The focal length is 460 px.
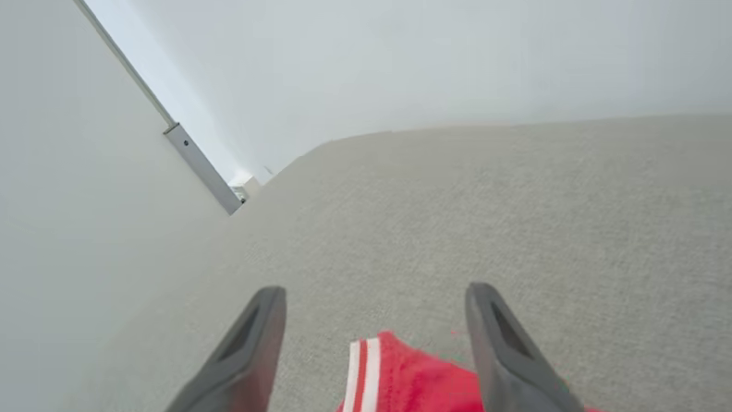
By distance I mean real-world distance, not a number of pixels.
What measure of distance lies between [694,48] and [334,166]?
0.392m

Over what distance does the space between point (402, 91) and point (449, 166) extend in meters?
0.289

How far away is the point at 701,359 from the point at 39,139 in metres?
0.948

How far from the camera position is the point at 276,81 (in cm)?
83.7

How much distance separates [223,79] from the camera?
0.928 metres

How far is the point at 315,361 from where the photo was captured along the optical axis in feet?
0.938

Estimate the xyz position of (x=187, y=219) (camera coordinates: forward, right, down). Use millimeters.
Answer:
(953, -363, 29)

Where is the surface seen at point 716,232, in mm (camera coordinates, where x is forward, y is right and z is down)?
(219, 178, 12)

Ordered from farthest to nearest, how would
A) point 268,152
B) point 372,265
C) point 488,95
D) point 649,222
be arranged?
point 268,152 → point 488,95 → point 372,265 → point 649,222

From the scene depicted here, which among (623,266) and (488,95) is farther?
(488,95)

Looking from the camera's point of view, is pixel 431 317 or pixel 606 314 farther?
pixel 431 317

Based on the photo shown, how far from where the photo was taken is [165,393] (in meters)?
0.351

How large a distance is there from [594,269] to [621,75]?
339 mm

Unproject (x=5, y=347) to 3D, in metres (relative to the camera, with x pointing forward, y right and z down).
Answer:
(0.734, -0.594, 0.231)

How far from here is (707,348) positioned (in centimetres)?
17.1

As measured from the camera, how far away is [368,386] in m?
0.196

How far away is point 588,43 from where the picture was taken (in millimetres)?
496

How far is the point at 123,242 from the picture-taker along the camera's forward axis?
869 mm

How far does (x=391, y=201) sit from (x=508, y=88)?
26.1cm

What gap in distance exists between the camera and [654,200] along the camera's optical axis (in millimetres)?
261

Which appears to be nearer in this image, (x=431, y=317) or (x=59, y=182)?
(x=431, y=317)

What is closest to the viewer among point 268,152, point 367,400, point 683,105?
point 367,400

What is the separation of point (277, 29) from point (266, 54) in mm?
61
